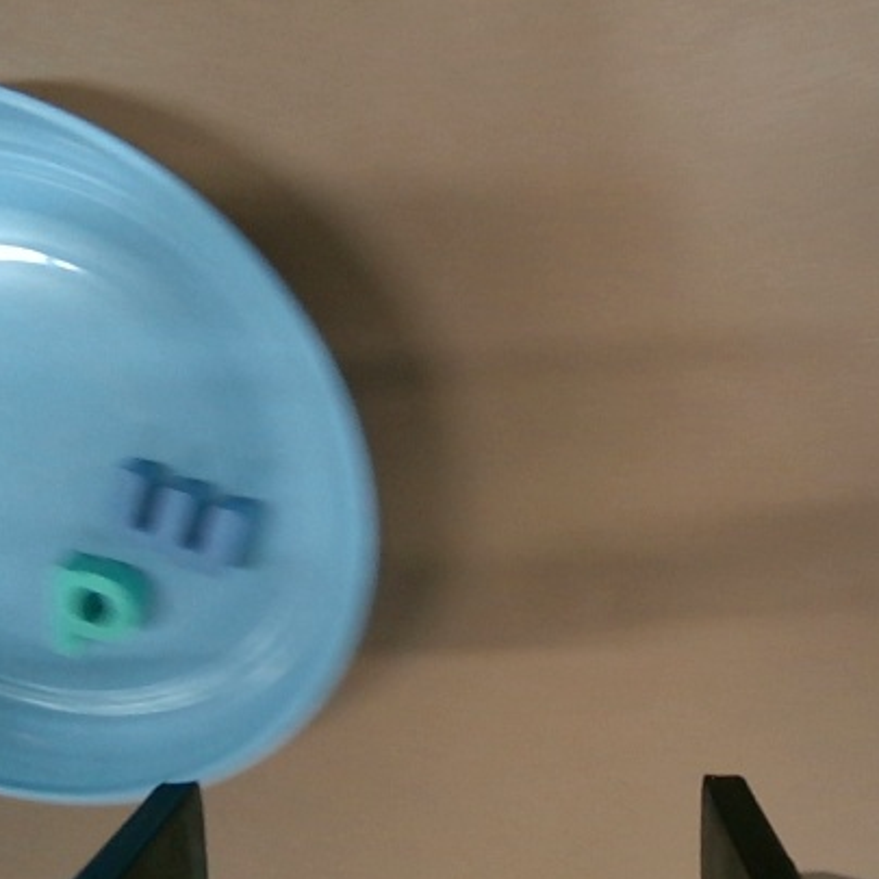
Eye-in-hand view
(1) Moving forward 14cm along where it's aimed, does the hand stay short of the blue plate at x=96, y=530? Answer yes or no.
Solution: no
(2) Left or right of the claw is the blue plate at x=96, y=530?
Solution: left
